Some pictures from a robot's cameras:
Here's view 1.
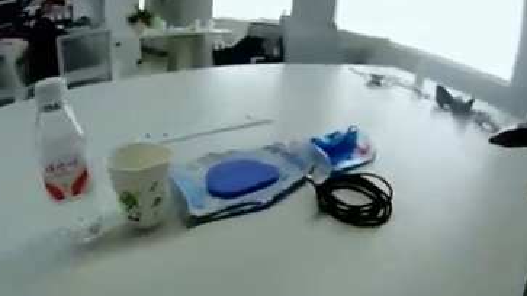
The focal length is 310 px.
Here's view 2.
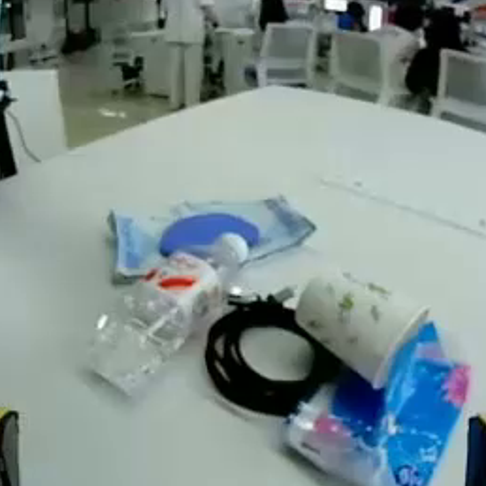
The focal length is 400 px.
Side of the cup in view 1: left.
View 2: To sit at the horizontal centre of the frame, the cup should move left.
